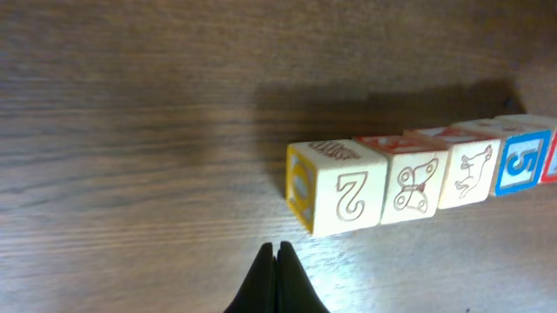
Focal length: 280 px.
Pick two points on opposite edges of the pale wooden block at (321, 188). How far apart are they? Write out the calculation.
Real size ~ 4.0 cm
Endpoints: (286, 188), (384, 188)
Size in the image = 384 - 286 = 98 px
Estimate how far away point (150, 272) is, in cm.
12.2
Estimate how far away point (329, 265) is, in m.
0.15
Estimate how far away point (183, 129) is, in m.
0.11
